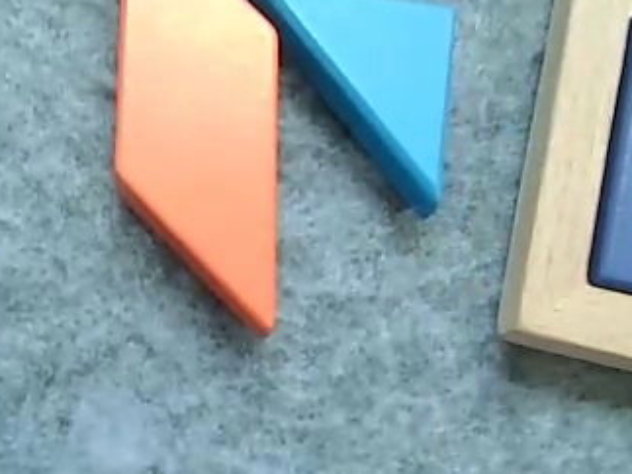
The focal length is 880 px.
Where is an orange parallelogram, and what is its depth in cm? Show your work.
Pixel: (196, 93)
Edge pixels: (118, 112), (276, 112)
Size in the image = 276 - 118 = 158 px
True size ≈ 2.4 cm
Depth = focal length * true size / size in the image = 880 * 2.4 / 158 = 13.4 cm
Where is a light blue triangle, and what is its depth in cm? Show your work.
Pixel: (374, 53)
Edge pixels: (329, 106), (446, 8)
Size in the image = sqrt((446 - 329)^2 + (106 - 8)^2) = 153 px
True size ≈ 2.4 cm
Depth = focal length * true size / size in the image = 880 * 2.4 / 153 = 13.8 cm
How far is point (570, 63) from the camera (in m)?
0.142
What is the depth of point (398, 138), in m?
0.138
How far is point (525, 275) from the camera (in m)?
0.135
